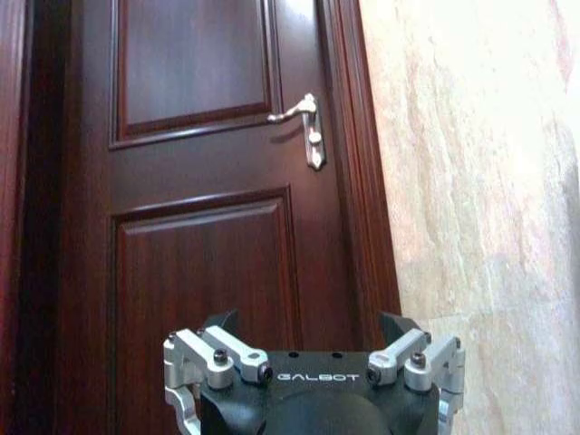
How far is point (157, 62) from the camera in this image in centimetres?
78.5

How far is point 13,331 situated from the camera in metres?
0.582

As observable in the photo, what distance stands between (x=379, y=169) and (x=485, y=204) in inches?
8.60

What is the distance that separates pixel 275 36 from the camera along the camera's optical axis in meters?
0.783

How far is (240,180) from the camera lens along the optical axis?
0.726 m

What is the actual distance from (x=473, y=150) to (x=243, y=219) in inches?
20.29

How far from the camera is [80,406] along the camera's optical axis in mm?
657

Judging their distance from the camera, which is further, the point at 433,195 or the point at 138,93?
the point at 138,93

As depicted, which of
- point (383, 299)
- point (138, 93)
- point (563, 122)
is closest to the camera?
point (383, 299)

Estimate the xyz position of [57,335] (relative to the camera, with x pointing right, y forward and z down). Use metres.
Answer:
(-0.550, 0.671, 0.199)

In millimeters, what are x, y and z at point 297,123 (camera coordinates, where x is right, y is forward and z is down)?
(4, 740, -183)

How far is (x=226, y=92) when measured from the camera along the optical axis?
764mm

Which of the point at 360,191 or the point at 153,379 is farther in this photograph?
the point at 153,379

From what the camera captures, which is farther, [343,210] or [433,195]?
[343,210]

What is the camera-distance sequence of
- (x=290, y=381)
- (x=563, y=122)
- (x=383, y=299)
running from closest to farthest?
(x=290, y=381), (x=383, y=299), (x=563, y=122)

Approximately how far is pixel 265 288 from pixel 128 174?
41.2 cm

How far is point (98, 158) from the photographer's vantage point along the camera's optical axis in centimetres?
74.5

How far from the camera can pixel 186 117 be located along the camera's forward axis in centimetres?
75.8

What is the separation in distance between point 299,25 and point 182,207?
46.9 cm

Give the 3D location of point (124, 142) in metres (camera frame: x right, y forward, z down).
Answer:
(-0.441, 0.751, -0.150)

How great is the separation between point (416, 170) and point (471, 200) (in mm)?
117

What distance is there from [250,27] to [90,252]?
591mm

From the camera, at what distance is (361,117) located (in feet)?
2.021
